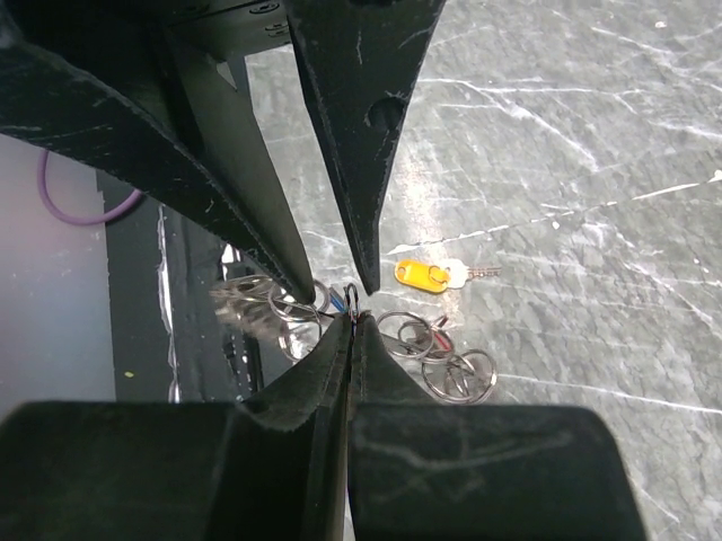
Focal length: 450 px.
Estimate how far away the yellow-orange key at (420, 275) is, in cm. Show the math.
Real size ~ 4.6 cm
Endpoints: (395, 269), (447, 282)
Size in pixels = sqrt((447 - 395)**2 + (282 - 269)**2) = 54 px
Distance from the camera = focal length * real size / size in pixels = 450 * 4.6 / 54 = 38.3 cm
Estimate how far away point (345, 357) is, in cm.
10.3
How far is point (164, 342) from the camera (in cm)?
38.8
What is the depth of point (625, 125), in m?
0.424
